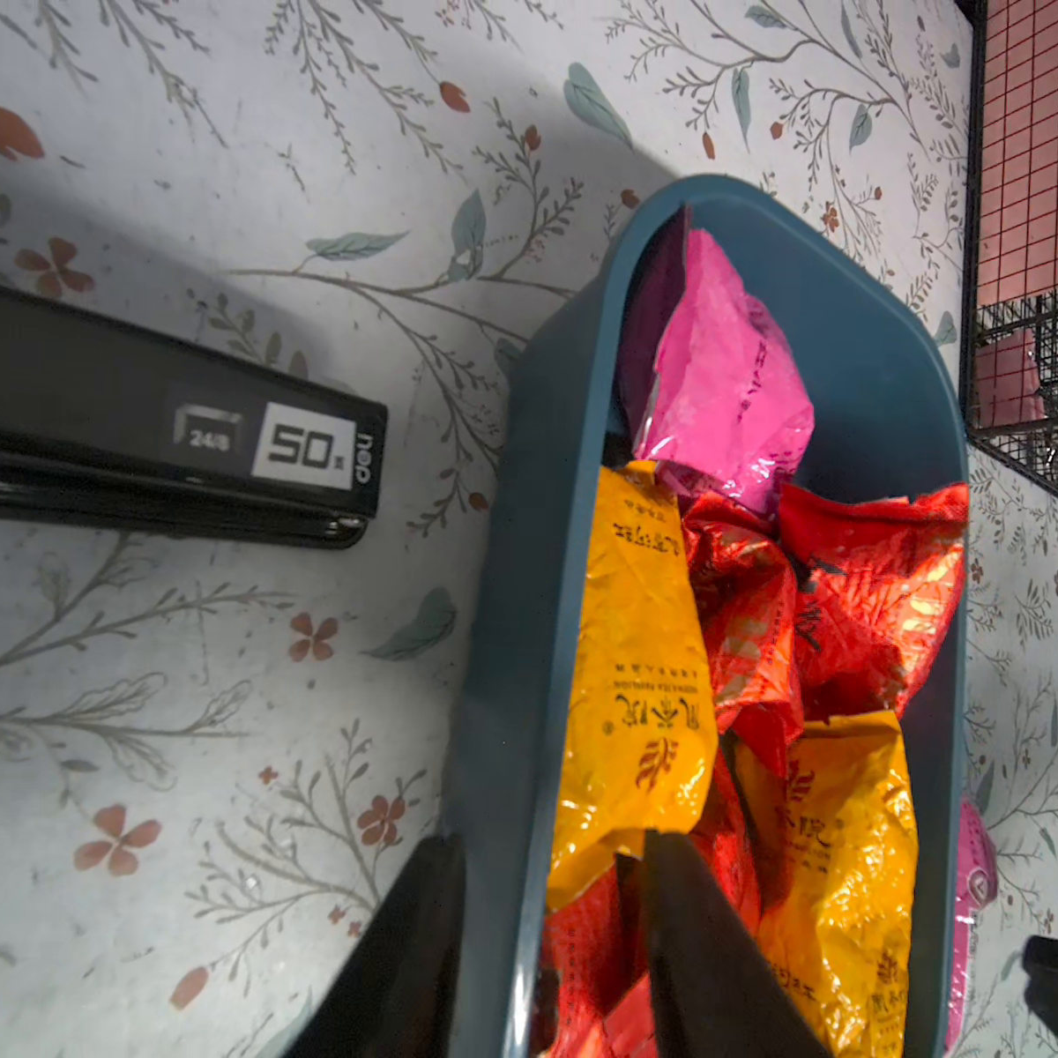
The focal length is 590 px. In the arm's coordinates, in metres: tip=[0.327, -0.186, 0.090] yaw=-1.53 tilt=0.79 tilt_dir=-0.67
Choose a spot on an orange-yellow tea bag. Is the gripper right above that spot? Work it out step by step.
Orange-yellow tea bag: pixel (830, 817)
Where the gripper would land: (387, 758)
Offset right in the image ~ 0.118 m
Offset up in the image ~ -0.022 m
Image right, in the arm's axes = (cos(yaw), sin(yaw)) = (cos(-1.53), sin(-1.53)) = (0.041, -0.999)
Image up, in the arm's axes = (-sin(yaw), cos(yaw)) = (0.999, 0.041)
Move = offset right * image right + offset up * image up = 0.118 * (0.041, -0.999) + (-0.022) * (0.999, 0.041) = (-0.017, -0.119) m
Target = tip + move = (0.327, -0.186) + (-0.017, -0.119) = (0.310, -0.305) m
Length of the move = sqrt((-0.017)**2 + (-0.119)**2) = 0.120 m
Lined up (within 0.02 m)? 0.120 >= 0.02, so no
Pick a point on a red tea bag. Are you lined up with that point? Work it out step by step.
Red tea bag: pixel (877, 553)
Where the gripper would land: (387, 758)
Offset right in the image ~ 0.128 m
Offset up in the image ~ 0.052 m
Image right, in the arm's axes = (cos(yaw), sin(yaw)) = (cos(-1.53), sin(-1.53)) = (0.041, -0.999)
Image up, in the arm's axes = (-sin(yaw), cos(yaw)) = (0.999, 0.041)
Move = offset right * image right + offset up * image up = 0.128 * (0.041, -0.999) + 0.052 * (0.999, 0.041) = (0.057, -0.126) m
Target = tip + move = (0.327, -0.186) + (0.057, -0.126) = (0.384, -0.312) m
Length of the move = sqrt(0.057**2 + (-0.126)**2) = 0.138 m
Lined up (within 0.02 m)? 0.138 >= 0.02, so no
